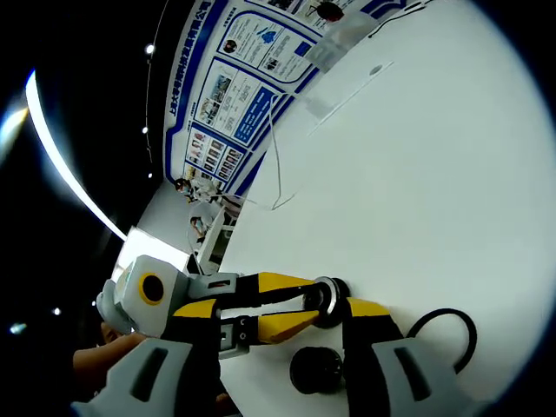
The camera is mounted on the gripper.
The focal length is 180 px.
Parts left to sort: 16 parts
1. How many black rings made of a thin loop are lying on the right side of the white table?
One
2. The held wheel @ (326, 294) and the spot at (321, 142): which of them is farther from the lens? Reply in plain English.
Farther: the spot at (321, 142)
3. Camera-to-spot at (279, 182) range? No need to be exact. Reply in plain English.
Approximately 46 centimeters.
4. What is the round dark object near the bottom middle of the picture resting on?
The round dark object is resting on the white tabletop.
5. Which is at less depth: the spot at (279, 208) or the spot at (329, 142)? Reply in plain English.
The spot at (329, 142).
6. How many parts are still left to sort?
There are 16 parts left to sort.
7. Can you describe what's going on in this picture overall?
A gripper with black and yellow fingers is holding a small round metallic part above a white table. A dark round object and a black ring are nearby, and blue and white display panels with text and pictures stand in the background. The edges of the view are dark, with a few bright lights on the left.
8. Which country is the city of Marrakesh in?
Morocco
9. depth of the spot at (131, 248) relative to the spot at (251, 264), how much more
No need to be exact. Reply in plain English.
Close to 268 centimeters.
